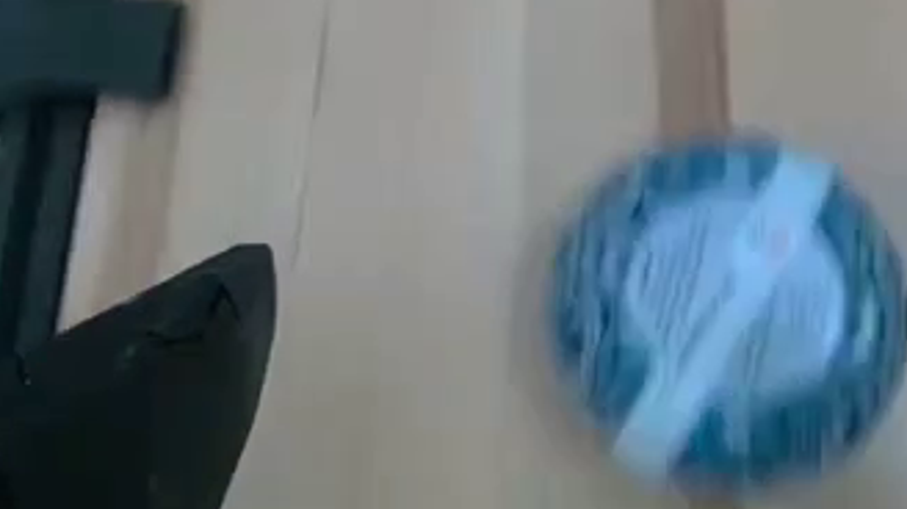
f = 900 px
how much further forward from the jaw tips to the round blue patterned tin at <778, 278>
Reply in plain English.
The approach-axis offset between the TCP and the round blue patterned tin at <778, 278> is 4 cm.
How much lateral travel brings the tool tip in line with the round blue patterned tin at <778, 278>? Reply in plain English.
The horizontal offset in the image from the tool tip to the round blue patterned tin at <778, 278> is 3 cm to the right.
